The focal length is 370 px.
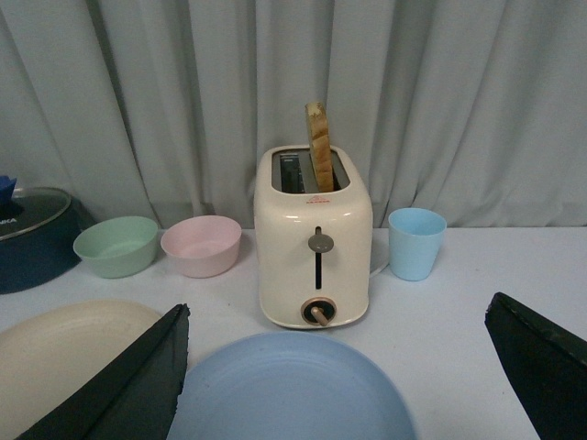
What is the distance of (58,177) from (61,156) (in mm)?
51

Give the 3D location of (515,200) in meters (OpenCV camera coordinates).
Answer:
(0.354, -0.039, 0.580)

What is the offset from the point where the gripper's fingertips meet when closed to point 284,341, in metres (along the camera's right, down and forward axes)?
(-0.018, 0.103, 0.290)

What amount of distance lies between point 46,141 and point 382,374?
1.844 ft

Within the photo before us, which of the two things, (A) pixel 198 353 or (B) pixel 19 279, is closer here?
(A) pixel 198 353

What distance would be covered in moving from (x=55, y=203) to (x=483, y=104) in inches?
24.79

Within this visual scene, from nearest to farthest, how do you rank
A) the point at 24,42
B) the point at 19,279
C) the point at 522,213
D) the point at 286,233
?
1. the point at 286,233
2. the point at 24,42
3. the point at 19,279
4. the point at 522,213

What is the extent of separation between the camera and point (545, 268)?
1.734 ft

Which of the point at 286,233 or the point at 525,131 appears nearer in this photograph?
the point at 286,233

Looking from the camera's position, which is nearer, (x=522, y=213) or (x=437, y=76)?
(x=437, y=76)

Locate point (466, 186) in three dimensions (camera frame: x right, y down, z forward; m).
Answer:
(0.268, -0.059, 0.565)

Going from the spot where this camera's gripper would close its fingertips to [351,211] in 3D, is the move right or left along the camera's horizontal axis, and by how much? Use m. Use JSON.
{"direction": "right", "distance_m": 0.049}

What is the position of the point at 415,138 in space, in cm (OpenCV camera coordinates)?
(17.1, -12.1, 51.5)

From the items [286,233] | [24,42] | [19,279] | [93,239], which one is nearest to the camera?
[286,233]

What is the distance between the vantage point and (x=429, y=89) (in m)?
0.47

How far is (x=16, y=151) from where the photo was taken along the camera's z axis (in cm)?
55.3

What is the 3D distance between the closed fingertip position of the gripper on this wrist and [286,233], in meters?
0.26

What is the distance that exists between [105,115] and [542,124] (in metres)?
0.61

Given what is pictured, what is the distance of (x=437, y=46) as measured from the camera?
44.6cm

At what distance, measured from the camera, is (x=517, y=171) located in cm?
54.8

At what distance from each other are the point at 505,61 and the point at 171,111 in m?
0.44

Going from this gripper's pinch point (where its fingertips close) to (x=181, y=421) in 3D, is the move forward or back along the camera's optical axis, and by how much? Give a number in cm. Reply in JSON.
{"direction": "forward", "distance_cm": 22.2}

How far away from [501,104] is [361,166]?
0.20 m

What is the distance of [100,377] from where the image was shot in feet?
0.24

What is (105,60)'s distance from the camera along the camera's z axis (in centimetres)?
49.1

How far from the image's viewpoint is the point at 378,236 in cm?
61.3

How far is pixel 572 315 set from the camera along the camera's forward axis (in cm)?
44.8
